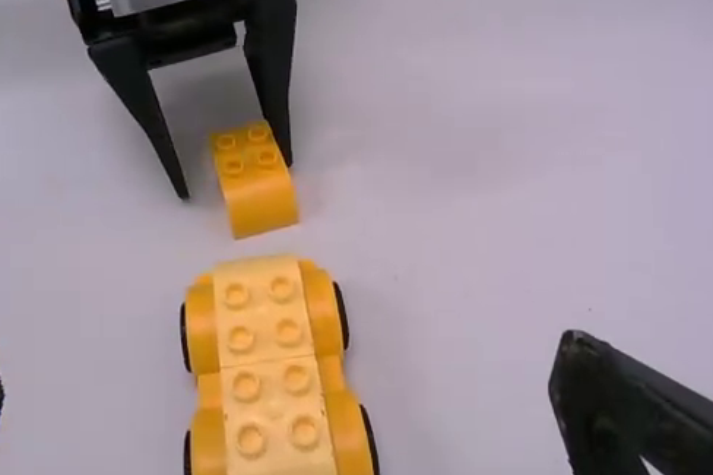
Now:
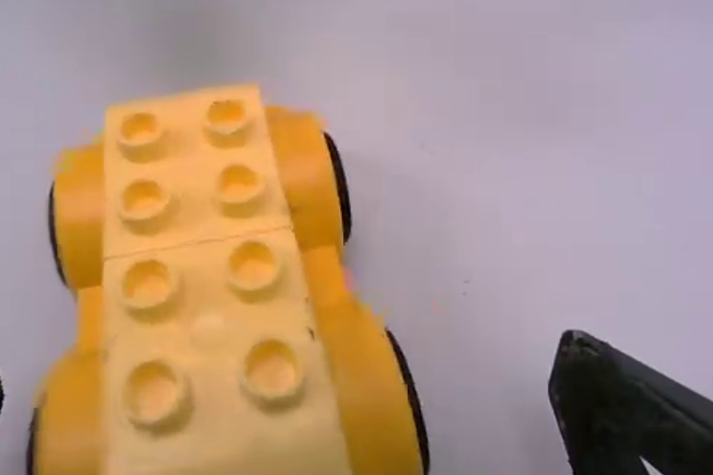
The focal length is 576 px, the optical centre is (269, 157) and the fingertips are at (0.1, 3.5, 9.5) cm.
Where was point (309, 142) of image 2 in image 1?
[324, 292]
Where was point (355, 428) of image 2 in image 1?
[341, 462]
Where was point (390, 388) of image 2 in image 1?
[360, 440]
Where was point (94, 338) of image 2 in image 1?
[214, 408]
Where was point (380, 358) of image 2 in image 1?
[356, 423]
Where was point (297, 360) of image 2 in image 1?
[315, 426]
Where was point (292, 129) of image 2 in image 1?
[315, 282]
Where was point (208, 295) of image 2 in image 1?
[274, 392]
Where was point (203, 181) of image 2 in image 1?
[270, 327]
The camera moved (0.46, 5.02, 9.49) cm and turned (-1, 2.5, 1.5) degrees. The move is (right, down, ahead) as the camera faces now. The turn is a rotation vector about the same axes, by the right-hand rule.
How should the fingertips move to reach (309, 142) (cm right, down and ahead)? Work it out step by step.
In image 1: (324, 292)
Lens distortion: small
Corrected for the turn = (324, 292) rotated by (1, -2.5, -1.5) degrees = (302, 280)
Parallax in y = 280 - 142 = 138 px
Pixels from centre = 280 - 157 = 123 px
Depth = (focal length * move down - pixels from centre * move ahead) / parallax = (576 * 5.02 - 123 * 9.49) / 138 = (2891.52 - 1167.27) / 138 = 1724.25 / 138 = 12.5 cm
Right of the camera = (x - centre x) * depth / focal length = (309 - 269) * 12.5 / 576 = 0.9 cm
Down from the camera = (y - centre y) * depth / focal length = (142 - 157) * 12.5 / 576 = -0.3 cm
From the fingertips = (right, down, depth) - fingertips = (0.9, -0.3, 12.5) - (0.1, 3.5, 9.5) = (0.8, -3.8, 3.0) cm
Would the fingertips close on that exact spot? no
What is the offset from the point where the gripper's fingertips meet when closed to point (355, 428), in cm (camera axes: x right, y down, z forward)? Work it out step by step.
In image 1: (341, 462)
Lens distortion: small
Corrected for the turn = (341, 462) rotated by (1, -2.5, -1.5) degrees = (323, 446)
Parallax in x = 323 - 355 = -32 px
Pixels from centre = 323 - 269 = 54 px
Depth = (focal length * move right - pixels from centre * move ahead) / parallax = (576 * 0.46 - 54 * 9.49) / (-32) = (264.96 - 512.46) / (-32) = -247.5 / (-32) = 7.7 cm
Right of the camera = (x - centre x) * depth / focal length = (355 - 269) * 7.7 / 576 = 1.1 cm
Down from the camera = (y - centre y) * depth / focal length = (428 - 157) * 7.7 / 576 = 3.6 cm
From the fingertips = (right, down, depth) - fingertips = (1.1, 3.6, 7.7) - (0.1, 3.5, 9.5) = (1.0, 0.1, -1.8) cm
Would the fingertips close on that exact spot? yes
